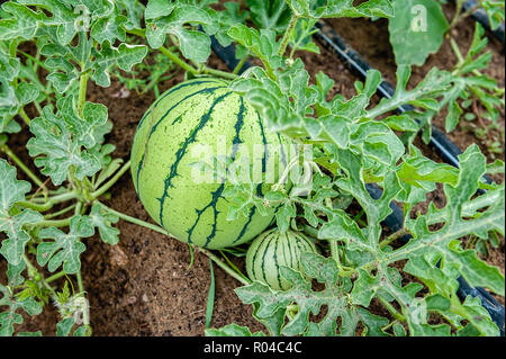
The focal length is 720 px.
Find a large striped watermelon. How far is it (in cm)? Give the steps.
Pixel: (174, 161)
Edges: (192, 80), (204, 247)
Apparent size = sqrt((204 - 192)^2 + (247 - 80)^2) = 167 px
True size ≈ 21.4 cm
Distance from the camera = focal length * true size / apparent size = 720 * 21.4 / 167 = 92.3 cm
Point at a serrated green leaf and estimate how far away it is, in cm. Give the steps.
Pixel: (184, 36)
Edges: (146, 24), (209, 38)
Apparent size = sqrt((209 - 146)^2 + (38 - 24)^2) = 65 px
True size ≈ 8.2 cm
Distance from the camera = focal length * true size / apparent size = 720 * 8.2 / 65 = 90.8 cm
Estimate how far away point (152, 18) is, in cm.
89.8
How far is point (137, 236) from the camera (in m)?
1.11
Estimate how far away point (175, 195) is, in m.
0.92
